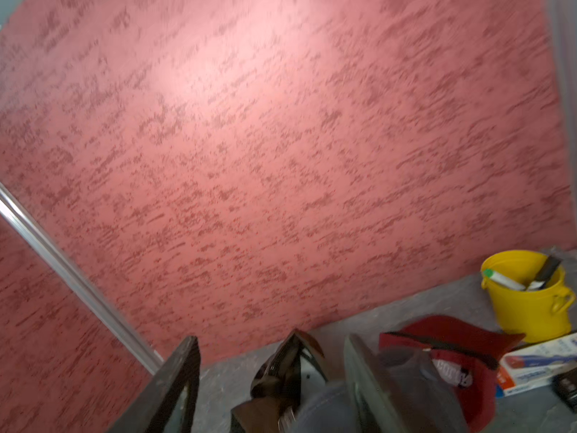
How far from the camera would you say the yellow bucket at 528,311 is?
(A) 42.3 cm (B) 28.0 cm
Answer: A
is the spot at 459,172 further away than 86 cm from cam
(A) Yes (B) No
Answer: B
What is the true 3D distance from the yellow bucket at 528,311 to the spot at 540,127?
(A) 30.7 cm (B) 64.2 cm
Answer: A
Estimate depth: the spot at 20,231.
(A) 35.5 cm (B) 20.5 cm (C) 106.2 cm (D) 61.4 cm
Answer: D
Report the depth value at the spot at 540,127.
(A) 81.0 cm (B) 137.1 cm (C) 47.8 cm
Answer: C
